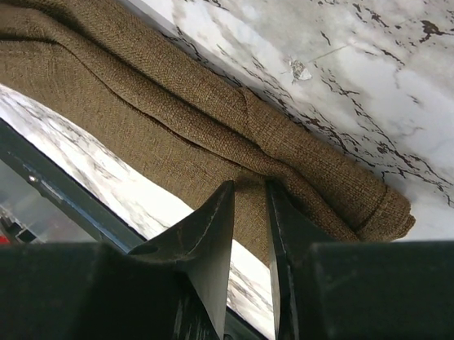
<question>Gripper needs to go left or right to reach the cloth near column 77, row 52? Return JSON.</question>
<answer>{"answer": "left"}</answer>
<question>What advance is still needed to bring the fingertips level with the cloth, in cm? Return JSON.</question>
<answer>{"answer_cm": 4.7}</answer>
